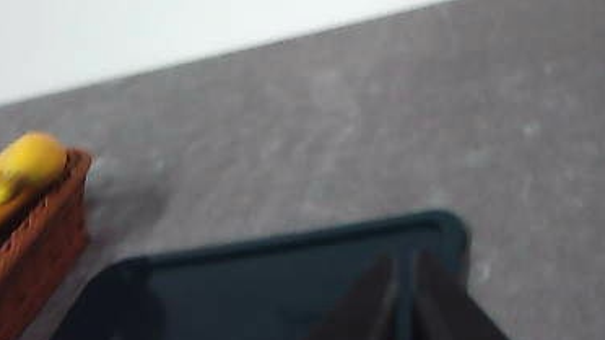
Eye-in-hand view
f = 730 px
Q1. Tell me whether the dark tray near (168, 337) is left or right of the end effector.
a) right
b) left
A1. b

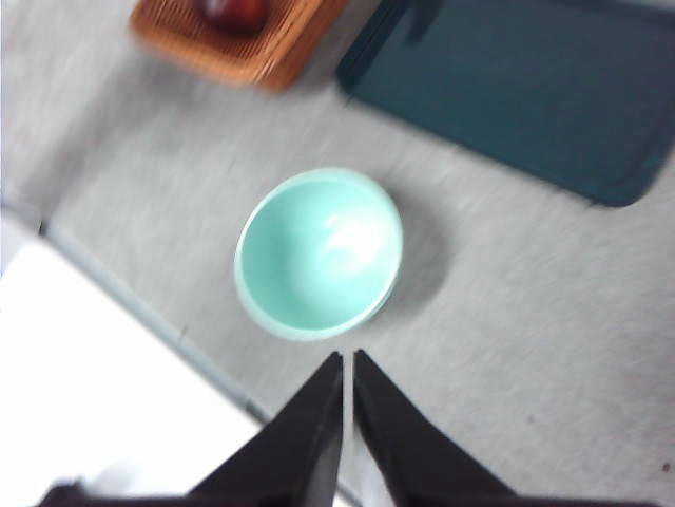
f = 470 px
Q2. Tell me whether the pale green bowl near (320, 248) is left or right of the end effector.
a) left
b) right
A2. a

